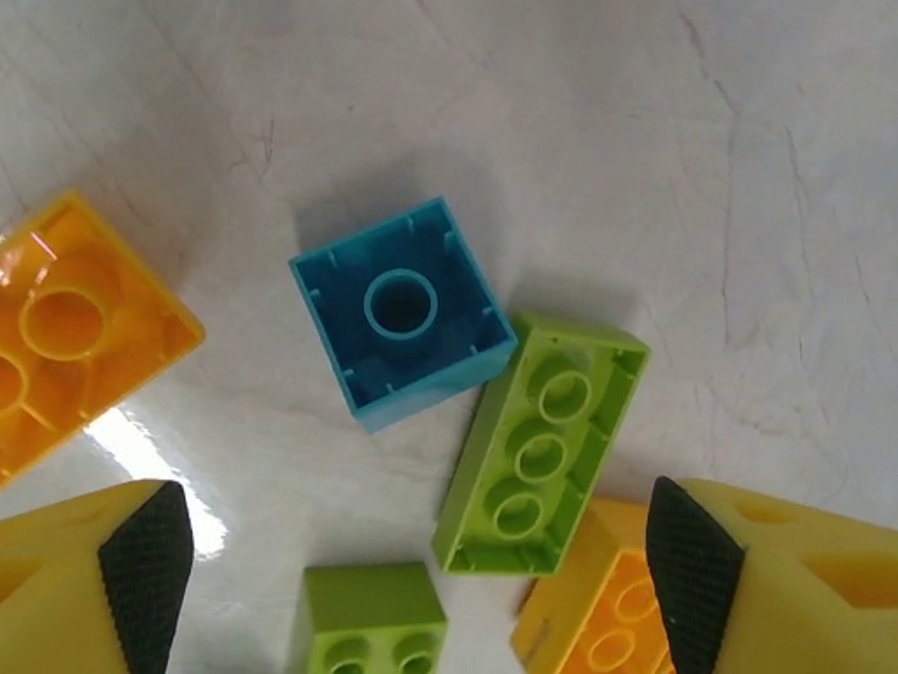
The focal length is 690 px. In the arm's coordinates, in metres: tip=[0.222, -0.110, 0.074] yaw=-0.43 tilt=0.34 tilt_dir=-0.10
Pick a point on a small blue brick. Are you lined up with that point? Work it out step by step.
Small blue brick: at (401, 312)
Spot straight below the gripper: (362, 404)
Offset right in the picture ≈ 0.011 m
Offset up in the picture ≈ 0.009 m
Picture right, in the arm's axes = (cos(yaw), sin(yaw)) = (cos(-0.43), sin(-0.43)) = (0.909, -0.417)
Picture up, in the arm's axes = (-sin(yaw), cos(yaw)) = (0.417, 0.909)
Move = offset right · picture right + offset up · picture up = 0.011 · (0.909, -0.417) + 0.009 · (0.417, 0.909) = (0.014, 0.004) m
Target = tip + move = (0.222, -0.110) + (0.014, 0.004) = (0.236, -0.106) m
Length of the move = √(0.014² + 0.004²) = 0.015 m
Lined up (within 0.02 m)? 0.015 < 0.02, so yes
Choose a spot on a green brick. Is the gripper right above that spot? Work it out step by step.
Green brick: at (545, 443)
Spot straight below the gripper: (362, 404)
Offset right in the picture ≈ 0.048 m
Offset up in the picture ≈ -0.032 m
Picture right, in the arm's axes = (cos(yaw), sin(yaw)) = (cos(-0.43), sin(-0.43)) = (0.909, -0.417)
Picture up, in the arm's axes = (-sin(yaw), cos(yaw)) = (0.417, 0.909)
Move = offset right · picture right + offset up · picture up = 0.048 · (0.909, -0.417) + (-0.032) · (0.417, 0.909) = (0.030, -0.049) m
Target = tip + move = (0.222, -0.110) + (0.030, -0.049) = (0.252, -0.159) m
Length of the move = √(0.030² + (-0.049)²) = 0.057 m
Lined up (within 0.02 m)? 0.057 ≥ 0.02, so no
